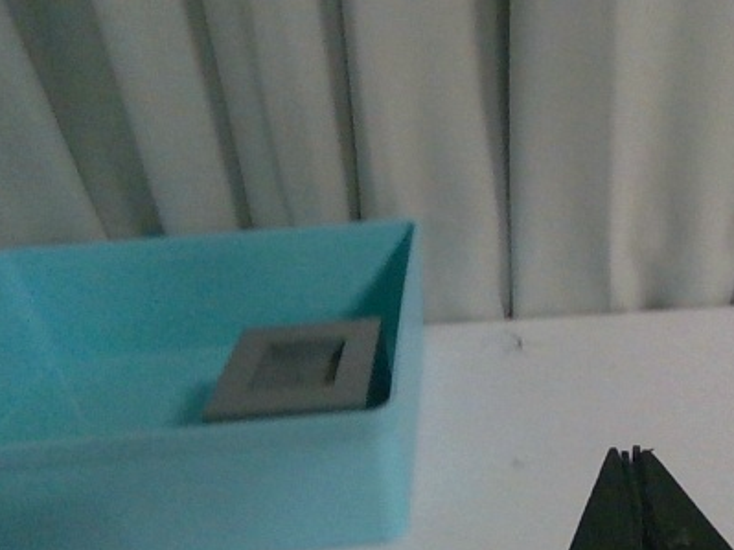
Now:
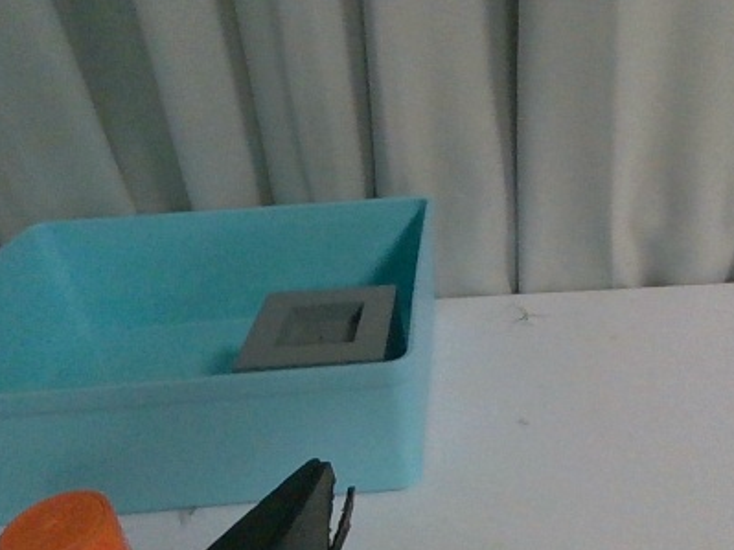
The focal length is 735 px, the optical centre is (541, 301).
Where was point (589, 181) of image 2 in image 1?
[586, 201]
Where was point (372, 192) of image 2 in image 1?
[356, 209]
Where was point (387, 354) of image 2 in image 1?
[369, 398]
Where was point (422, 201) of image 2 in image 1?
[408, 224]
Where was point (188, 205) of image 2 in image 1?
[159, 224]
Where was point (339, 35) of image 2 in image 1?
[318, 50]
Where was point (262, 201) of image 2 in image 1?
[238, 220]
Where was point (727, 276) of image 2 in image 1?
[731, 299]
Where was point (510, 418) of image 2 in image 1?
[504, 458]
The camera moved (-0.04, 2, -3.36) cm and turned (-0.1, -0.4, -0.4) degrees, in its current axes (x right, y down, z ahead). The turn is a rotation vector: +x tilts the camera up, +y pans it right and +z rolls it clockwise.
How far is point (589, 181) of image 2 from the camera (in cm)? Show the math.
Same point in image 1: (586, 201)
Lens distortion: small
Corrected for the turn = (586, 201) rotated by (0.1, 0.4, 0.4) degrees = (592, 200)
Disparity in y = 200 − 181 = 19 px
Pixels from centre = 200 − 301 = -101 px
Depth = (focal length × move down − pixels from centre × move ahead) / disparity = (735 × 2 − (-101) × (-3.36)) / 19 = (1470 − 339.36) / 19 = 1130.64 / 19 = 59.5 cm
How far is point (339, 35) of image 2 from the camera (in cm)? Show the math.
Same point in image 1: (318, 50)
Lens distortion: small
Corrected for the turn = (318, 50) rotated by (0.1, 0.4, 0.4) degrees = (325, 48)
Disparity in x = 325 − 339 = -14 px
Pixels from centre = 325 − 541 = -216 px
Depth = (focal length × move right − pixels from centre × move ahead) / disparity = (735 × (-0.04) − (-216) × (-3.36)) / (-14) = (-29.4 − 725.76) / (-14) = -755.16 / (-14) = 53.9 cm
